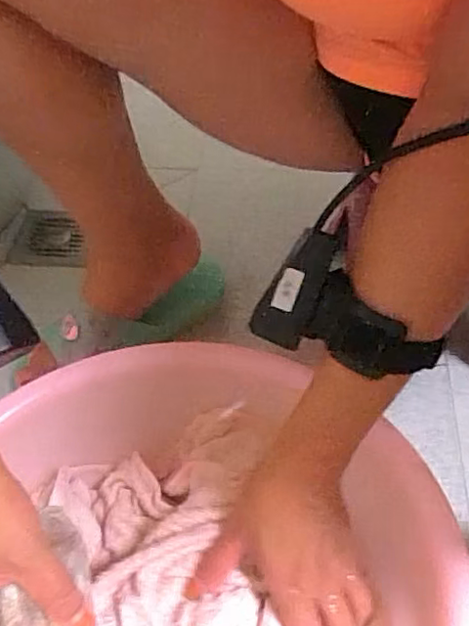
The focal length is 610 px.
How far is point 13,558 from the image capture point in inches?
12.03

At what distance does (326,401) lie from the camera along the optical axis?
1.170 ft

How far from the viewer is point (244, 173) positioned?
873mm

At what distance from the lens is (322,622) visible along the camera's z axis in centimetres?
37.0

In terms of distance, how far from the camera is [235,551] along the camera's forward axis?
38.0 cm

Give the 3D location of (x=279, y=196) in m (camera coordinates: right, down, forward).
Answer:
(0.063, -0.155, 0.873)

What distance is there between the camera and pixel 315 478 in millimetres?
364

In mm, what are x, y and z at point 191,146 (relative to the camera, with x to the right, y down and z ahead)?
(-59, -219, 866)

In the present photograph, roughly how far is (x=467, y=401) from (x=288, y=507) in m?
0.284

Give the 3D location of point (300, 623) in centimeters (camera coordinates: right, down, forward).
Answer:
(4.2, 20.1, 36.8)

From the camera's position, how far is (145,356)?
47.8 cm

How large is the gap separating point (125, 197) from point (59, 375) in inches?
6.75

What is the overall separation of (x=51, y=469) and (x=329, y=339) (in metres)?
0.272

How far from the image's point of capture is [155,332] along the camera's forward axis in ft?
2.075

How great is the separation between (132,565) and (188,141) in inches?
24.25

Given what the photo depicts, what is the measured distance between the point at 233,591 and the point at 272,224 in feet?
1.882

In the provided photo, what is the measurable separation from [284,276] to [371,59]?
129 mm

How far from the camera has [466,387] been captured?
58.0 centimetres
